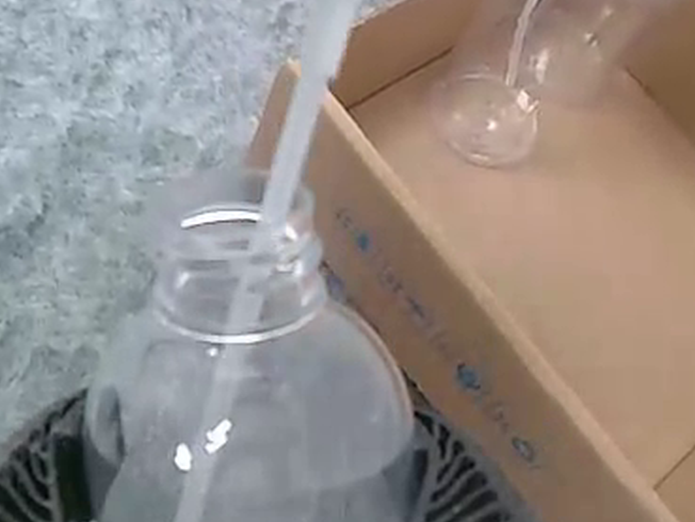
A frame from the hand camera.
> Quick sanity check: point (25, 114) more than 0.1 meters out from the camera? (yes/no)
yes
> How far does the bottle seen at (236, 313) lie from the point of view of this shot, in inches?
I'd estimate 4.4 inches.
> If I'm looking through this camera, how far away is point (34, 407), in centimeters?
Depth: 21.9 centimeters.
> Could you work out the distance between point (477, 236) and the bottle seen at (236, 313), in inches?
I'd say 7.1 inches.
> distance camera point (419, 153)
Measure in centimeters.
Around 28.9 centimeters.
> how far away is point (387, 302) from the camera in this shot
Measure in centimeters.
The depth is 24.6 centimeters.
